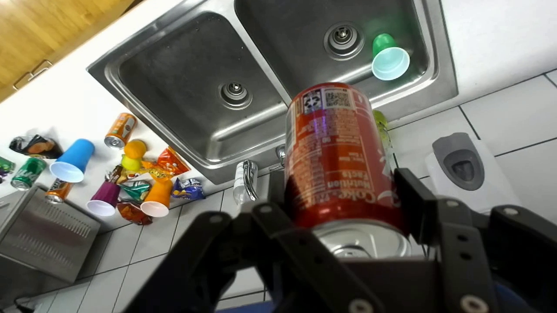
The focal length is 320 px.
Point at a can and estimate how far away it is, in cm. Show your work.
Location: (116, 138)
Edge pixels: (111, 147), (131, 114)
Size in pixels = sqrt((131 - 111)^2 + (147 - 114)^2) = 39 px
Physical size: about 11.3 cm
Distance from the camera = focal length * physical size / size in pixels = 320 * 11.3 / 39 = 92.7 cm
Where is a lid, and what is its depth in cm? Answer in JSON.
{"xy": [357, 238], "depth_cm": 12.8}
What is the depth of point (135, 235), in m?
1.268
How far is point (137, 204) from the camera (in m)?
1.185
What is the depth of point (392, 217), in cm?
13.0
